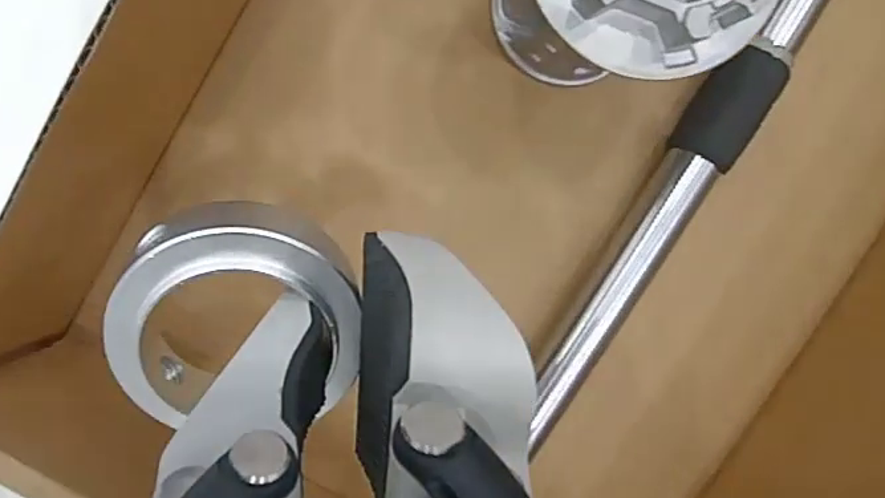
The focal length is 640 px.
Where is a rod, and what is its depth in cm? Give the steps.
Location: (721, 118)
Edge pixels: (696, 97), (752, 134)
Span in pixels = √((752 - 696)² + (134 - 97)²) = 67 px
Physical span ≈ 1.9 cm
Distance from the camera = focal length × physical span / span in pixels = 640 × 1.9 / 67 = 18.1 cm
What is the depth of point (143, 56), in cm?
14.3
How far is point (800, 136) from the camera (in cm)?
18.6
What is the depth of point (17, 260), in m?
0.140
